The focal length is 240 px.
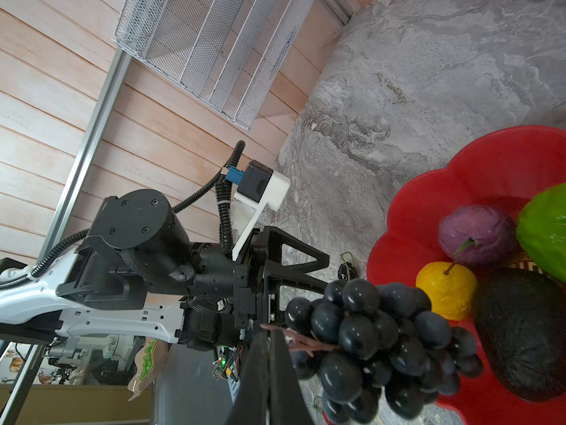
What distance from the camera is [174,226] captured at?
0.20 meters

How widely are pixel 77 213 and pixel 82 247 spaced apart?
18.21 inches

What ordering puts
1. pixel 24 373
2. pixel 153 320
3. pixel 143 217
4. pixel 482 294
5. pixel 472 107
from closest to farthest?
pixel 143 217
pixel 482 294
pixel 472 107
pixel 153 320
pixel 24 373

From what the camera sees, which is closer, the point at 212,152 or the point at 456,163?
the point at 456,163

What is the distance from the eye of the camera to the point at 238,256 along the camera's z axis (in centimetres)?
23.1

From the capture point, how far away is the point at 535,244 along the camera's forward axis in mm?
196

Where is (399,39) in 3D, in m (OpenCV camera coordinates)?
(0.221, -0.310, 0.467)

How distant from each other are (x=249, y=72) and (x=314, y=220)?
1.245 feet

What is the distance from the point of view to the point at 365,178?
0.42 meters

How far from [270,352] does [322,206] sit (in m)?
0.41

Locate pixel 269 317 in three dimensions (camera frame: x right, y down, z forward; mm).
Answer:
(-13, 88, 214)

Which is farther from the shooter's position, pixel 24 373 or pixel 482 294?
pixel 24 373

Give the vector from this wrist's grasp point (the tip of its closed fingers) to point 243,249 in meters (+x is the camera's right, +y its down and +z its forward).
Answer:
(-0.033, -0.014, 0.145)

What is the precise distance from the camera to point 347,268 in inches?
14.10

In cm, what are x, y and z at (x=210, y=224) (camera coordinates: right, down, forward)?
(-24.2, 3.5, 76.1)

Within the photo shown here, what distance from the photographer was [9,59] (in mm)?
434

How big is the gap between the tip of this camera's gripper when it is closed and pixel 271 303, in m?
0.12

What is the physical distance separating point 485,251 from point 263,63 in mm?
506

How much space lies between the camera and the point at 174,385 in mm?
696

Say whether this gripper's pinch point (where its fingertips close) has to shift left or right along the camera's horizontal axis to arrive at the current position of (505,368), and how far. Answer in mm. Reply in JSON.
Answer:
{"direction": "right", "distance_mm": 175}

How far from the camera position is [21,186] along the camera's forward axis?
1.689 ft

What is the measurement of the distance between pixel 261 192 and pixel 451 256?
19.7 cm

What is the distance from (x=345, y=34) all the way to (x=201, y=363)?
0.89 meters

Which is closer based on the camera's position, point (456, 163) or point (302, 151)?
point (456, 163)

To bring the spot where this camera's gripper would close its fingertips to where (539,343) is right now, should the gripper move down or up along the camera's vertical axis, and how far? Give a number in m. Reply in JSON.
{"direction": "down", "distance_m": 0.036}

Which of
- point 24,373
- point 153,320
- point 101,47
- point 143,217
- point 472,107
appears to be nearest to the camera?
point 143,217

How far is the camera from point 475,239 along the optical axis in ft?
0.74
